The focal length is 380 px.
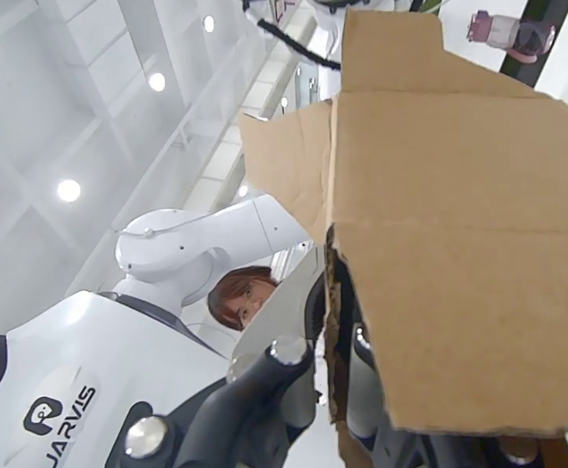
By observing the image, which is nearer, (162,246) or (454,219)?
(454,219)

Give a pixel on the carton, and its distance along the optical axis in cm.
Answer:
(522, 235), 6.6 cm

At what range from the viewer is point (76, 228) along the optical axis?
4734mm

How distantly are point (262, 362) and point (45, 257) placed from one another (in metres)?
5.174

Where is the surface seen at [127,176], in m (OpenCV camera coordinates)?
(-1.967, -0.737, 5.093)

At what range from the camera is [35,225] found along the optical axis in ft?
14.471

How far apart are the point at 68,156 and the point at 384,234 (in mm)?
5146

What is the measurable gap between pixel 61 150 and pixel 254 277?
4.335 m

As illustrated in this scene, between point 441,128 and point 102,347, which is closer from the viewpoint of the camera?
point 441,128

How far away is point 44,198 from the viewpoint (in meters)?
4.418

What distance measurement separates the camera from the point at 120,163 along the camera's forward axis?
5006 mm

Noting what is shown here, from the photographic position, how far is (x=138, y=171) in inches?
198.45

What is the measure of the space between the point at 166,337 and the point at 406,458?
1.370 ft

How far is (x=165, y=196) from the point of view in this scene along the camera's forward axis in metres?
5.347

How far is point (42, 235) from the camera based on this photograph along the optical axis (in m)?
4.481

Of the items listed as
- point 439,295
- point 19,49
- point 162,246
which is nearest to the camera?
point 439,295

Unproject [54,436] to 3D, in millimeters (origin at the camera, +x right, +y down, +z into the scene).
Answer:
(-201, 177, 348)

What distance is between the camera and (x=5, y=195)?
13.592 ft
